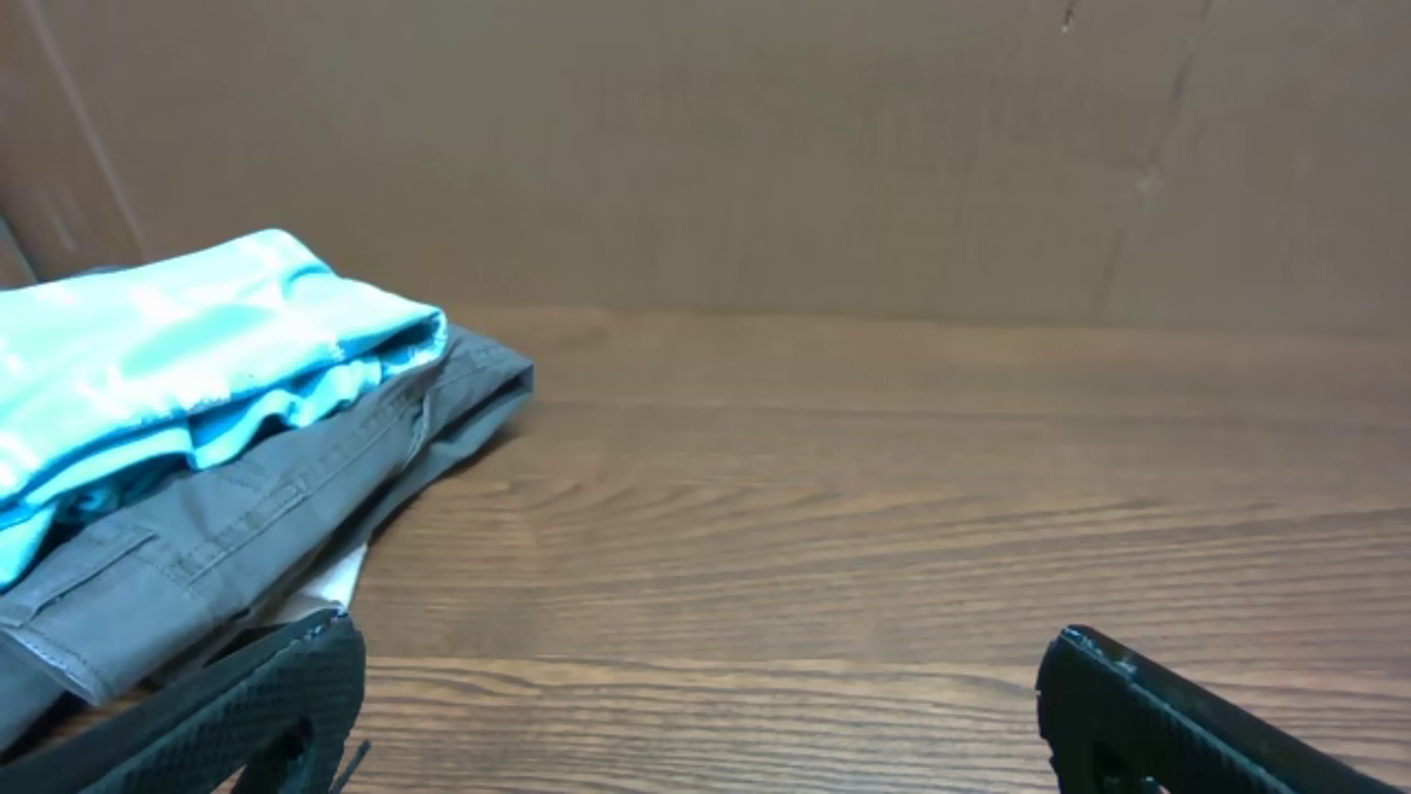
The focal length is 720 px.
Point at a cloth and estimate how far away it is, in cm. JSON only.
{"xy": [184, 563], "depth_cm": 25.2}
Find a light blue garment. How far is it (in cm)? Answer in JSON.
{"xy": [184, 349], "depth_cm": 31.6}
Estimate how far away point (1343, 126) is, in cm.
54.3
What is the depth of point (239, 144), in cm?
53.8
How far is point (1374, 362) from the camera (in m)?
0.584
